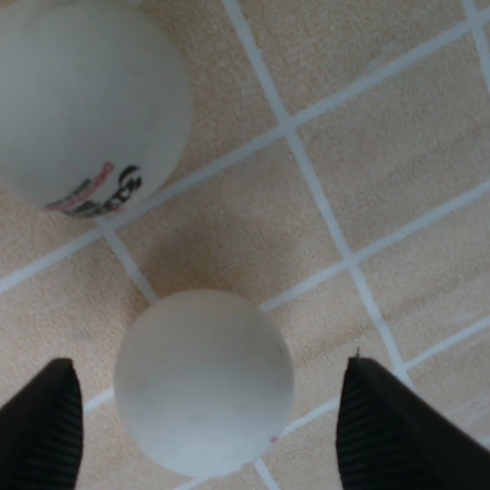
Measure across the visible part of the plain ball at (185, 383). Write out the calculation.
Real size ≈ 3.8 cm
Endpoints: (113, 383), (294, 383)
Size in the image = 294 - 113 = 181 px
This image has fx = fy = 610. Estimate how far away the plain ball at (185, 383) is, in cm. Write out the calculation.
Distance = focal length × real size / size in the image = 610 × 3.8 / 181 = 12.8 cm
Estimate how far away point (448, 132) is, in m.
0.15
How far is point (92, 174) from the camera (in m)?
0.10
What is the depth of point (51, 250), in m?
0.14
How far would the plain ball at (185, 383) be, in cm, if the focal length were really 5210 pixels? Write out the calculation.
Distance = focal length × real size / size in the image = 5210 × 3.8 / 181 = 109.4 cm
